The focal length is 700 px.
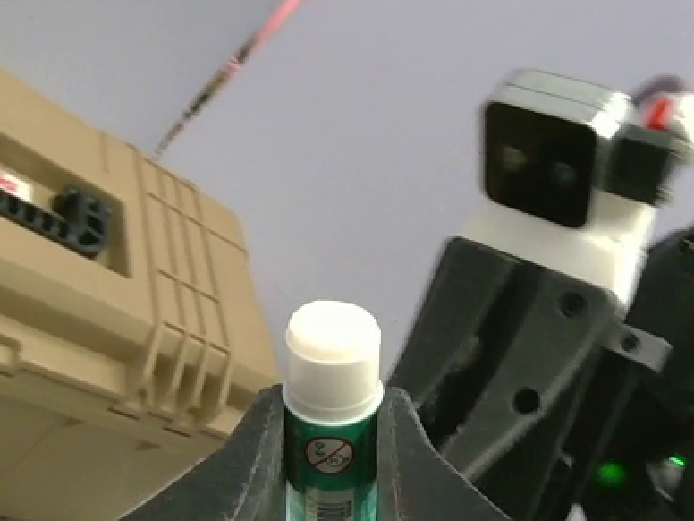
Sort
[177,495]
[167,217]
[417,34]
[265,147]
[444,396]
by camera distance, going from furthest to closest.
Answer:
1. [265,147]
2. [417,34]
3. [167,217]
4. [444,396]
5. [177,495]

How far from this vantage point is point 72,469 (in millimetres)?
465

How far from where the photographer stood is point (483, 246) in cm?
22.3

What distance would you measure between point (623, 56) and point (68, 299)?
630 mm

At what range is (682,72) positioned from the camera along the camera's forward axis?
73.0cm

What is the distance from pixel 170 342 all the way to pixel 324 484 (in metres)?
0.298

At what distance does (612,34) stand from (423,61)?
0.699ft

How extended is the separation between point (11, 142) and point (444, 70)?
1.747 feet

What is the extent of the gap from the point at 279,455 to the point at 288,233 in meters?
0.820

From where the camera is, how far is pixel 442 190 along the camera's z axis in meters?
0.837

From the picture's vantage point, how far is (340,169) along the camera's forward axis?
890 mm

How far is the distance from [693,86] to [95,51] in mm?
632

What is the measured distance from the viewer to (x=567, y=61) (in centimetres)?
77.9

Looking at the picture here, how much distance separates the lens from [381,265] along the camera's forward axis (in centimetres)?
86.6

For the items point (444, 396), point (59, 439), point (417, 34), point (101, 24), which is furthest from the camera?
point (417, 34)

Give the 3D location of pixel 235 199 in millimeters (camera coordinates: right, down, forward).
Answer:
(-149, -80, 952)

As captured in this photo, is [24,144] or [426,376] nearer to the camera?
[426,376]

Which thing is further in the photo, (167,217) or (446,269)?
(167,217)

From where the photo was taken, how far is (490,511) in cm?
8.2

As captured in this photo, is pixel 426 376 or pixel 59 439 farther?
pixel 59 439

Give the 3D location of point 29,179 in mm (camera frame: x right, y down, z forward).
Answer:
(-198, -50, 448)

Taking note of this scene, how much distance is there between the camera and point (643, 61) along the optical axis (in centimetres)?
74.7

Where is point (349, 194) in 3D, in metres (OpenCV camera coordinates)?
(0.004, -0.081, 0.885)
